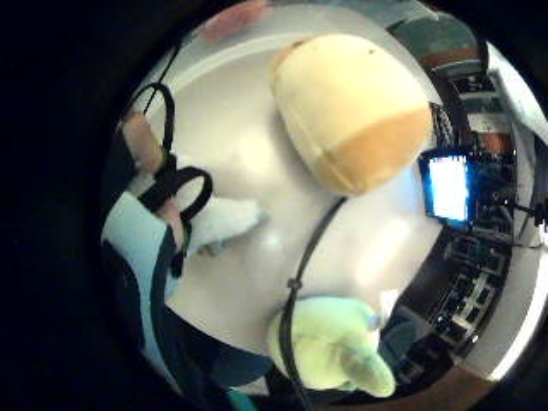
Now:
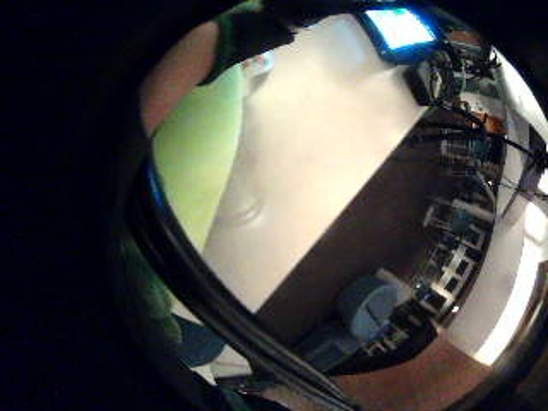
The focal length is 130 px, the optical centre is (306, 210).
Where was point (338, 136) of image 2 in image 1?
[399, 278]
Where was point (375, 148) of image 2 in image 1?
[412, 271]
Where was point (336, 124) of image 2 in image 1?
[400, 274]
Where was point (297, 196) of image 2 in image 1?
[379, 303]
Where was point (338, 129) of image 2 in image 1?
[400, 275]
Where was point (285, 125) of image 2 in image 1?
[383, 284]
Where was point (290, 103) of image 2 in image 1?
[387, 276]
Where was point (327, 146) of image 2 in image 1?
[394, 284]
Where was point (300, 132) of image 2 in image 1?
[387, 284]
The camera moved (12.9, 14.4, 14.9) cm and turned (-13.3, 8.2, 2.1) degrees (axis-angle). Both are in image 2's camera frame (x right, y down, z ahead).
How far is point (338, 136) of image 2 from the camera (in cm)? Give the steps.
Same point in image 1: (399, 278)
Lens distortion: too large to triangulate
Depth ~ 10.4 cm
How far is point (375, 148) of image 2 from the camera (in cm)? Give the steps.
Same point in image 1: (412, 271)
Lens distortion: too large to triangulate
Depth ~ 12.7 cm
